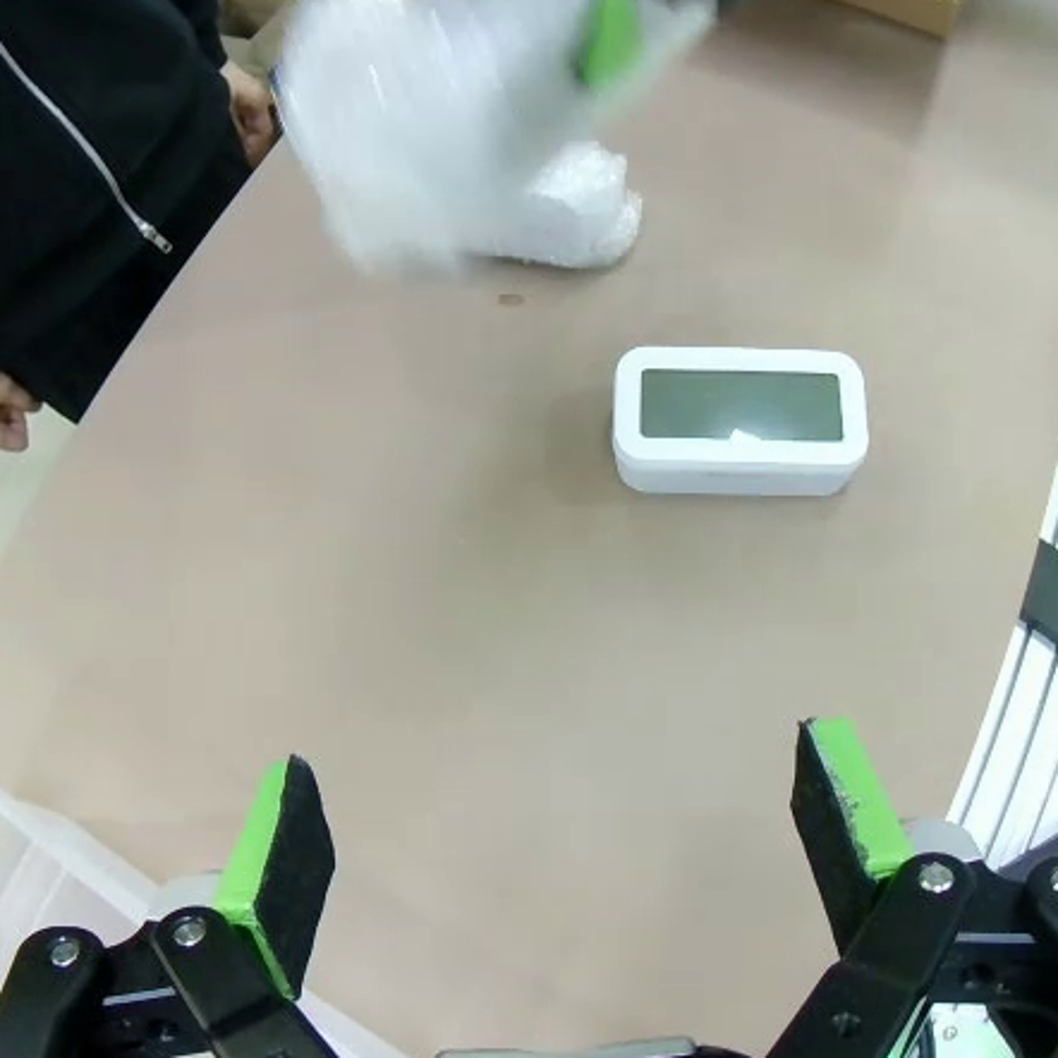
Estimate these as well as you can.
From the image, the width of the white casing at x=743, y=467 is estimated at 3.1 inches.
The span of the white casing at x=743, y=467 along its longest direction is 5.3 inches.
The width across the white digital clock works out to 3.1 inches.
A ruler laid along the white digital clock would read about 5.3 inches.
